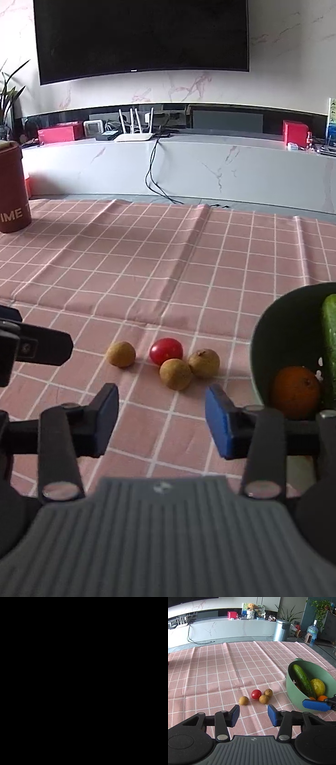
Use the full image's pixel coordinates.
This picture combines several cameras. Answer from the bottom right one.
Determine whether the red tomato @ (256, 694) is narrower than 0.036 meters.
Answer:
yes
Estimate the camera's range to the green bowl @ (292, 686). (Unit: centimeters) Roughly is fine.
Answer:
about 25 centimeters
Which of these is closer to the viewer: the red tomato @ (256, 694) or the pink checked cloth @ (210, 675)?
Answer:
the red tomato
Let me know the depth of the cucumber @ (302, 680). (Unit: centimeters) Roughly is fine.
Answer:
about 29 centimeters
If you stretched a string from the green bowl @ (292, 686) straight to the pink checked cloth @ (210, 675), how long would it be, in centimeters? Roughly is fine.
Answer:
about 26 centimeters
